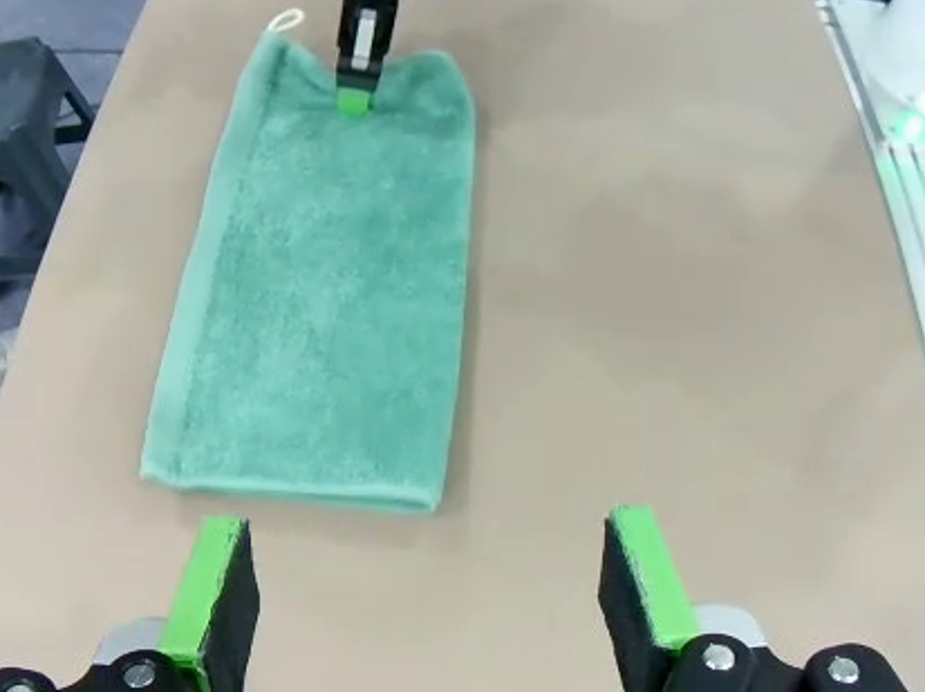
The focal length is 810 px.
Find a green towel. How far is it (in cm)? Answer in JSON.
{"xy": [307, 381], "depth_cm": 46.7}
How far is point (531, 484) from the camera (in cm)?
44.0
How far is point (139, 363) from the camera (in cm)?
47.8
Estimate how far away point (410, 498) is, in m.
0.43
